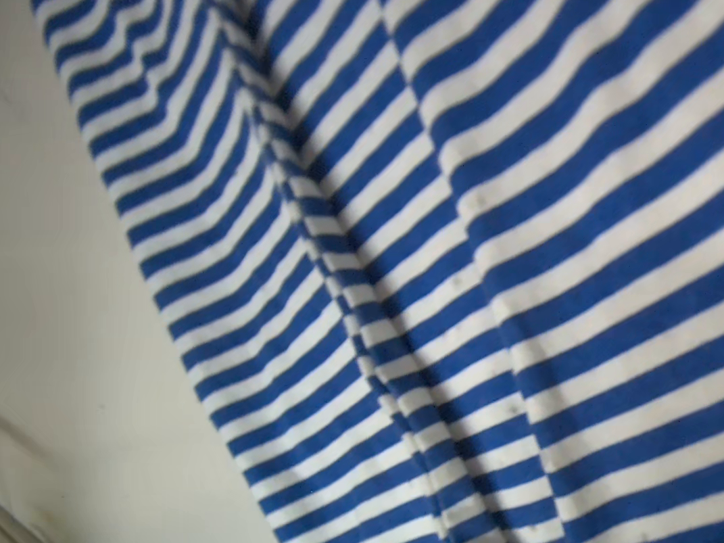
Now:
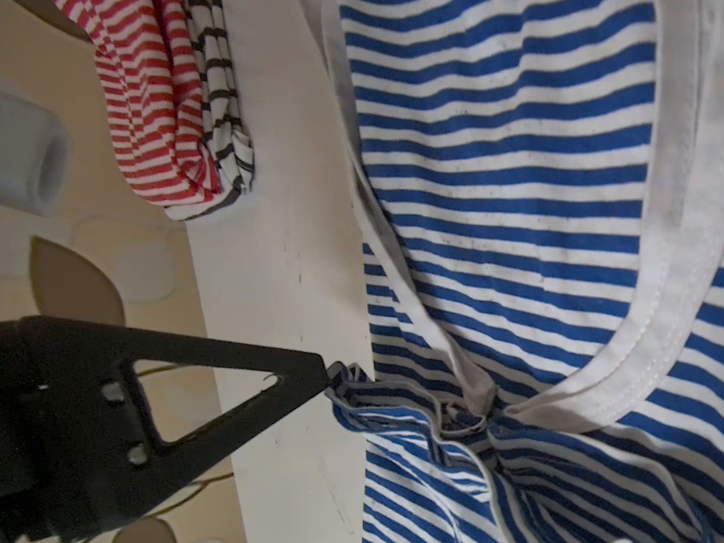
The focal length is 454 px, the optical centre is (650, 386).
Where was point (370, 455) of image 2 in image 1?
out of view
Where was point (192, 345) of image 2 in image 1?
moved
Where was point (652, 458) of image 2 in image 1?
out of view
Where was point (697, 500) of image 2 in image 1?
out of view
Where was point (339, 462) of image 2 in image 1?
out of view
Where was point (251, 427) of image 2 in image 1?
moved
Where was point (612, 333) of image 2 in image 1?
out of view
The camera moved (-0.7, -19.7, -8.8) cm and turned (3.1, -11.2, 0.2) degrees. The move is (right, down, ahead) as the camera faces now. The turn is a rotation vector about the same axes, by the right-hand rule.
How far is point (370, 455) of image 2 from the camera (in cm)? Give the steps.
Match in image 1: out of view, so can't triangulate
Depth ≈ 24.5 cm
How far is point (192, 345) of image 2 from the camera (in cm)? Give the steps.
Match in image 1: it moved, so can't triangulate
Depth ≈ 16.7 cm
